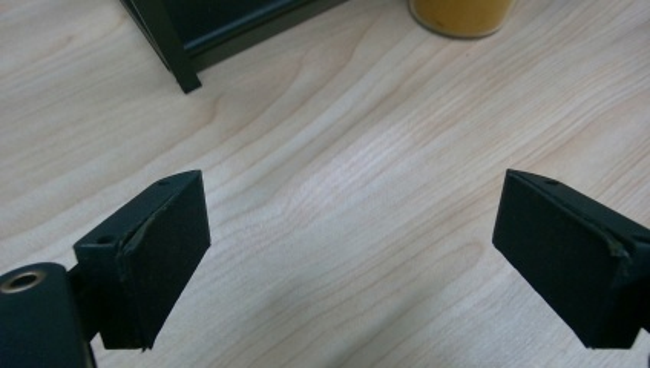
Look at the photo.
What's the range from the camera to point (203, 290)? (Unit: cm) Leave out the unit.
14.6
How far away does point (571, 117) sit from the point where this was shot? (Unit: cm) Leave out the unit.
18.7
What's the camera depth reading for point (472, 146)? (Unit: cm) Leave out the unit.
18.1
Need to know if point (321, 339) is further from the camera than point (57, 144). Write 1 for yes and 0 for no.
0
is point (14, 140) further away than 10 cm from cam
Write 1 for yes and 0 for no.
1
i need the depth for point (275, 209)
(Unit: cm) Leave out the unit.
16.5
